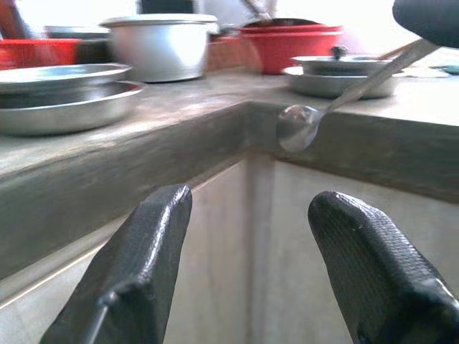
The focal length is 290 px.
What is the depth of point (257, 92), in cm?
47.5
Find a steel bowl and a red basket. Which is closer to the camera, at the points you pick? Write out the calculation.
Steel bowl: at (80, 109), depth ≈ 25.6 cm
Red basket: at (18, 53), depth ≈ 46.2 cm
Compare the depths: 25.6 < 46.2
Answer: steel bowl
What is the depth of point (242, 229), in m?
0.493
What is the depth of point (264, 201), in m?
0.485
